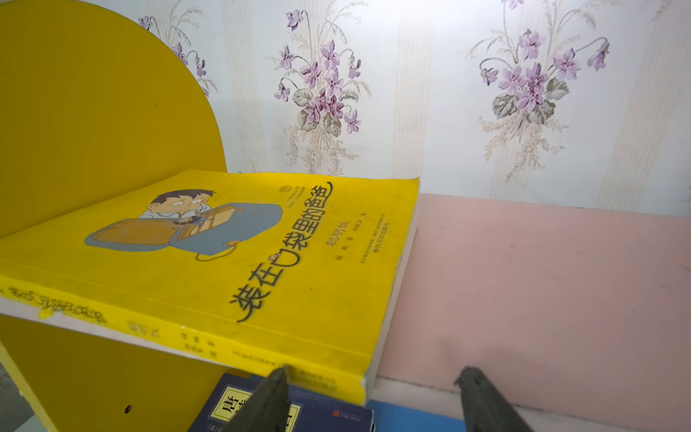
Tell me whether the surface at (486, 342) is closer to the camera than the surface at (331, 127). yes
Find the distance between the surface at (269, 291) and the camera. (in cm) 12.7cm
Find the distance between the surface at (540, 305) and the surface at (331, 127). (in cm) 30.2cm
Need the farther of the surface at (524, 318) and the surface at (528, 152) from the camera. the surface at (528, 152)
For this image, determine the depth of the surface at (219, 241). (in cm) 16.5cm
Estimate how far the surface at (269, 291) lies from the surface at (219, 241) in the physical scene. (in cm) 5.5cm
